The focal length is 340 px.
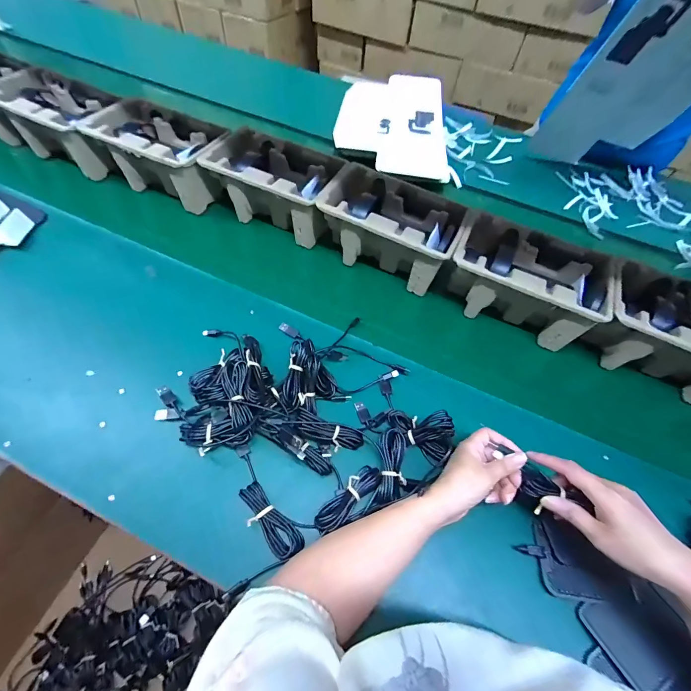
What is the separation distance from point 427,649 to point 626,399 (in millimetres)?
546

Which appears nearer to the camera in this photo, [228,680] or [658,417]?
[228,680]

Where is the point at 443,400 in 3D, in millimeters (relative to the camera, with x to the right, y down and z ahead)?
(137, 77, 476)

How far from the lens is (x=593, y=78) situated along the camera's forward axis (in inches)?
27.31

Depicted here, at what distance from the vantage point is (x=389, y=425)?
0.45 meters

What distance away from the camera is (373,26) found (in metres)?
1.59

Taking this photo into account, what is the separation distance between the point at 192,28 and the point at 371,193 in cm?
192.2

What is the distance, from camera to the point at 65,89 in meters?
0.67

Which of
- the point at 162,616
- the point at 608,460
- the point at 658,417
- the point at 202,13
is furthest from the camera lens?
the point at 202,13

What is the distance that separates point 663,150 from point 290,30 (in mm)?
1813

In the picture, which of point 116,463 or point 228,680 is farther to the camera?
point 116,463

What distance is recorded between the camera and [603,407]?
0.59 meters

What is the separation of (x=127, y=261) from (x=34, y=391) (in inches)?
9.47

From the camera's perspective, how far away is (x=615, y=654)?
1.102ft

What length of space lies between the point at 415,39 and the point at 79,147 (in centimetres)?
161.7

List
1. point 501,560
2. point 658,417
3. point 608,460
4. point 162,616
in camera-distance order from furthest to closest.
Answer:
1. point 162,616
2. point 658,417
3. point 608,460
4. point 501,560

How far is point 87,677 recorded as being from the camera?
629 mm

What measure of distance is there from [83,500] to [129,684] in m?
0.56

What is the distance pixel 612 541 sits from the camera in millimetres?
319

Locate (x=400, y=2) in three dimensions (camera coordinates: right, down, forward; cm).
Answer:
(24.1, -150.9, 149.2)

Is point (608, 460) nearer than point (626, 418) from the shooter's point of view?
Yes

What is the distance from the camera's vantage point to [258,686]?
0.19 meters

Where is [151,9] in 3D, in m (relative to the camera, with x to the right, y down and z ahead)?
(-0.980, -1.694, 1.712)
